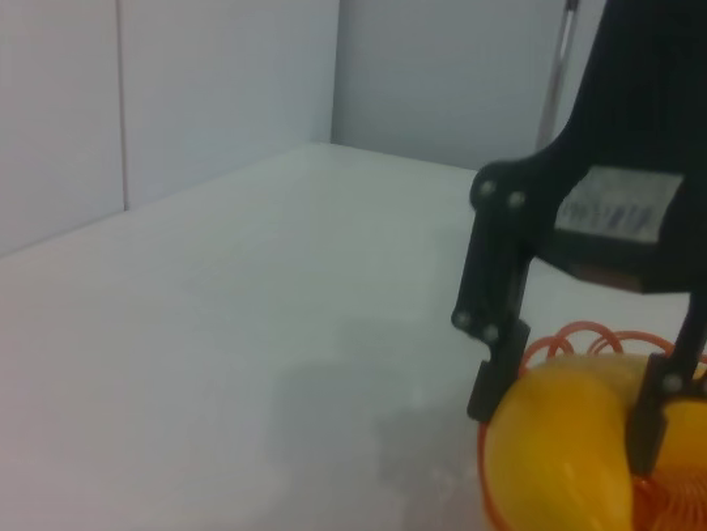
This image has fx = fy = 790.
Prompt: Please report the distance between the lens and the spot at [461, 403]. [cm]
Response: Its depth is about 40.6 cm.

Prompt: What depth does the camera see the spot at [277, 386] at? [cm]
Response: 40.7 cm.

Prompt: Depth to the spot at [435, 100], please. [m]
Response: About 0.935 m.

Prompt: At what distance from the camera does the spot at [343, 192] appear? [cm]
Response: It's about 74.4 cm away.

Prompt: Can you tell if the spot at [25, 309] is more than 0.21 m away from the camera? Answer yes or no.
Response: Yes

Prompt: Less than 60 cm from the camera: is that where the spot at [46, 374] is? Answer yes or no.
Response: Yes

